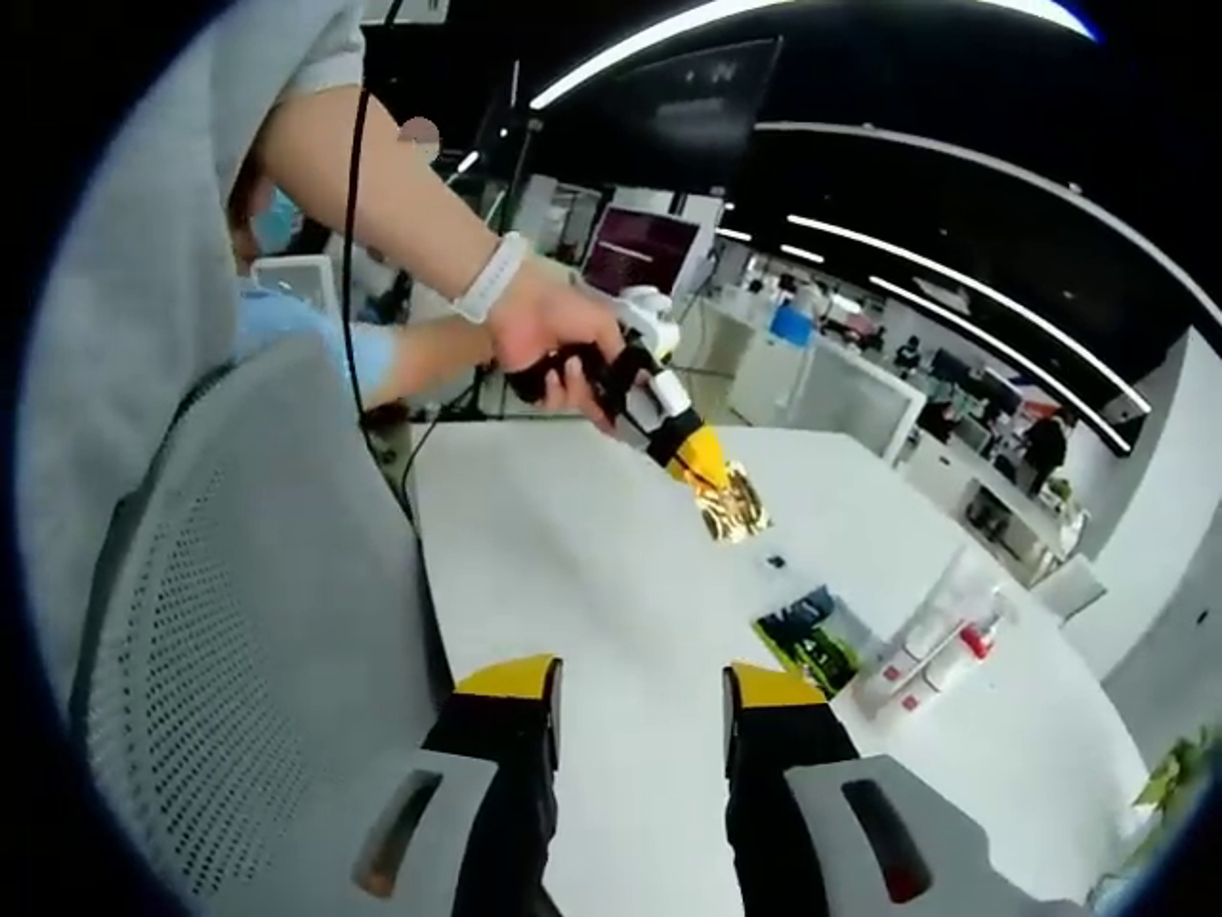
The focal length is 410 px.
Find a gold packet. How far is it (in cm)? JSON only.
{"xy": [732, 511], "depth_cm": 29.3}
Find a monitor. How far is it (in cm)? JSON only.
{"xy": [638, 249], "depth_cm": 76.9}
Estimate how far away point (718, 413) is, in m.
3.060
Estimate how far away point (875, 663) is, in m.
0.312
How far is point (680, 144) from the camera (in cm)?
53.7
